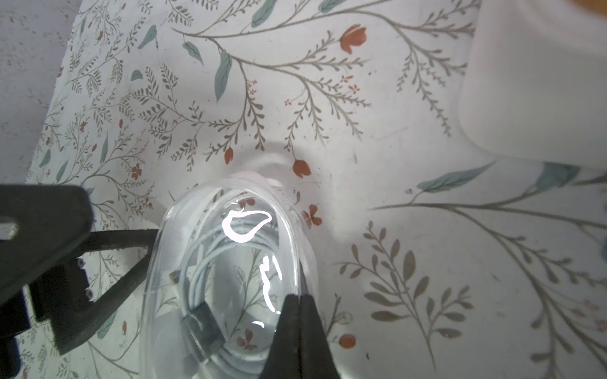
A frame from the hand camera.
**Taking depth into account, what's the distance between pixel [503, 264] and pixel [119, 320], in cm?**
25.3 cm

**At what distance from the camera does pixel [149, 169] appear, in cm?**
18.9 cm

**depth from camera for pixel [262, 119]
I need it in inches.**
5.7 in

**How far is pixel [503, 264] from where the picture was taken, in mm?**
86 mm

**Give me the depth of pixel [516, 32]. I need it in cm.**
9.0 cm

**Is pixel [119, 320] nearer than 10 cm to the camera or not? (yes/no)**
no

